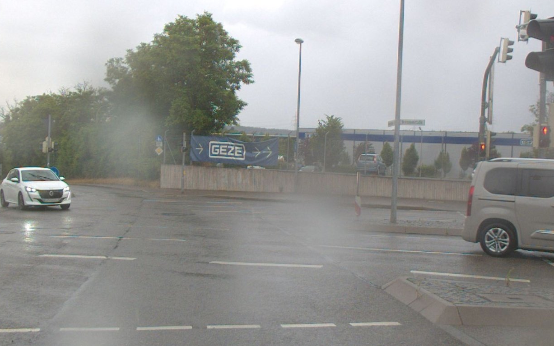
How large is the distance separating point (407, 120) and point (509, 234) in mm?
6669

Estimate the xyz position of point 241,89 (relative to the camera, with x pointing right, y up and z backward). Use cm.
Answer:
(-252, 569, -5175)

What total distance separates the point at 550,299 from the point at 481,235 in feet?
19.9

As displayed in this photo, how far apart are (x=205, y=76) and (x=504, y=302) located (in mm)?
41078

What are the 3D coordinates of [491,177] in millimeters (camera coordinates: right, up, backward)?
(4116, -89, -14234)

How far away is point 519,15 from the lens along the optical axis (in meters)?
6.64

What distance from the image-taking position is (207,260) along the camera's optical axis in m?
11.7

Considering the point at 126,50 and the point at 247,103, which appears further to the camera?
the point at 126,50

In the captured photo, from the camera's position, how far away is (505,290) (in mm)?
8769

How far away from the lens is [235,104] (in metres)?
48.4

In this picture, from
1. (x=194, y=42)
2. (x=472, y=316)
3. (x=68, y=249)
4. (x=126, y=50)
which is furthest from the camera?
(x=126, y=50)

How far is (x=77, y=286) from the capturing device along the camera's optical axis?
9126 mm

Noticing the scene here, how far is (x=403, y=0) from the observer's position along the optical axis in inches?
784

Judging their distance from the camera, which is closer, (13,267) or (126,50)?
(13,267)

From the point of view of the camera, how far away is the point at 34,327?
6.91 meters

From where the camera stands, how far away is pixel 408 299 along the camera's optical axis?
27.6ft

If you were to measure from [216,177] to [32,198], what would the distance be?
19.2 metres

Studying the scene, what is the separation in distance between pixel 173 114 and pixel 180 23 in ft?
18.9

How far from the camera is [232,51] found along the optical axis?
54040 millimetres

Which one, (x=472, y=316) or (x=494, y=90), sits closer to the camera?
(x=472, y=316)

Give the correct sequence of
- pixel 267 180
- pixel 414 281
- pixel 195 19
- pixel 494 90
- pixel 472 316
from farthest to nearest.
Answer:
pixel 195 19 → pixel 267 180 → pixel 494 90 → pixel 414 281 → pixel 472 316

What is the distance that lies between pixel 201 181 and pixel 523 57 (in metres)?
38.4

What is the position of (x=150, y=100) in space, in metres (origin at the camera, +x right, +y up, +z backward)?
(-9.10, 4.96, -51.76)
